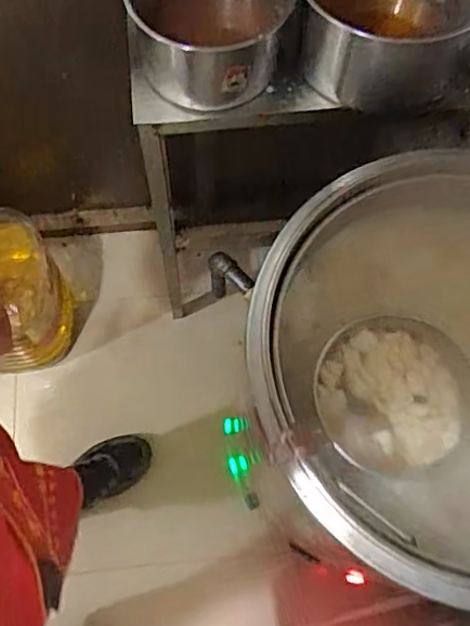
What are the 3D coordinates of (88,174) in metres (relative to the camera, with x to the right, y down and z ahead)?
(-0.353, -0.332, 1.469)

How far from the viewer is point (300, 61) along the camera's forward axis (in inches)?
30.19

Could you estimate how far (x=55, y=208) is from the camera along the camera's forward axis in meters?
1.544

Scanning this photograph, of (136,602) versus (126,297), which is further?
(126,297)

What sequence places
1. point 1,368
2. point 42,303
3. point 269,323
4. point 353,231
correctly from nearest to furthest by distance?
point 269,323 < point 353,231 < point 42,303 < point 1,368

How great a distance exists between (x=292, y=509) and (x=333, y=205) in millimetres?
819

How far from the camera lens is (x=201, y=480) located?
141.7 centimetres

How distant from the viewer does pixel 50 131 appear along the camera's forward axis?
1317 millimetres

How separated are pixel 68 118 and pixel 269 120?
665mm

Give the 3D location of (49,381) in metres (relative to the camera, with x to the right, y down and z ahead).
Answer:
(-0.448, 0.165, 1.505)

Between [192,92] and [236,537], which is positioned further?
[236,537]

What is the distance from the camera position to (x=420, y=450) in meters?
0.724

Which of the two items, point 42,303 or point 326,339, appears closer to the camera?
point 326,339

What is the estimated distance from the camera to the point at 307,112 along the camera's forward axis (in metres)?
0.785

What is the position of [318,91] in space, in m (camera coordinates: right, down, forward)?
(0.110, -0.291, 0.811)

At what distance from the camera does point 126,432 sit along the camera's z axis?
4.776 ft

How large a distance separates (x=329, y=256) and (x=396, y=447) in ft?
0.837

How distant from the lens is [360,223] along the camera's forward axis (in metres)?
0.818

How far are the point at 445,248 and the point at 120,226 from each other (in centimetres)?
99.4

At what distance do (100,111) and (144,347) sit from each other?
1.889 feet

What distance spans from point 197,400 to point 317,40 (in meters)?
0.930

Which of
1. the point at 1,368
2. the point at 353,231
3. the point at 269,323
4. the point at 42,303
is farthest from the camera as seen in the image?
the point at 1,368

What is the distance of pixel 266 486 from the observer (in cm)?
136.1
